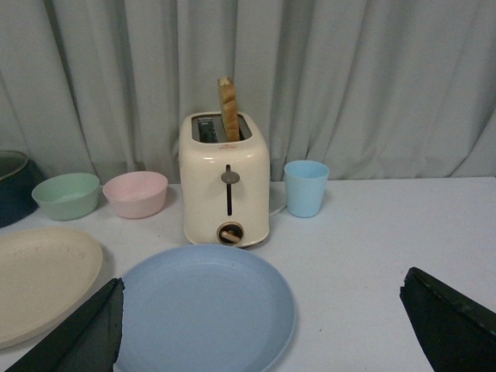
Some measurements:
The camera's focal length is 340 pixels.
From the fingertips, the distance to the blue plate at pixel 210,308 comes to 34.2 cm.
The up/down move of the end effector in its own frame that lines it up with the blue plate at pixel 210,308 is 25.6 cm down.
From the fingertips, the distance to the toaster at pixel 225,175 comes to 35.3 cm.
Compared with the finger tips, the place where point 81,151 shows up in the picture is higher.
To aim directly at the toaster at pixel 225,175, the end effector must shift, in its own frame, down.
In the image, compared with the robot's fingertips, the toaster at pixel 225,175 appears higher.
